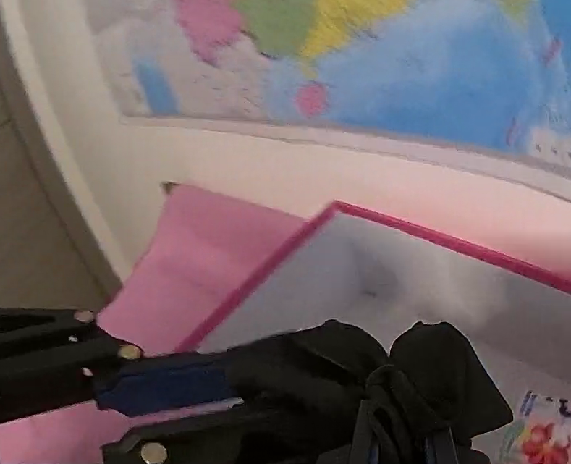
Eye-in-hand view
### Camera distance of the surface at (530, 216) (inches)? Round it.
9in

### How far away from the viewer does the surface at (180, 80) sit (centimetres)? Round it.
48cm

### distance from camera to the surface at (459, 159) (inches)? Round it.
10in

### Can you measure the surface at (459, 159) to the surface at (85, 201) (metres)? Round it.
1.38m

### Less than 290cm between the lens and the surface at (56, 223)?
Yes

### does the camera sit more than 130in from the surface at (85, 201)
No

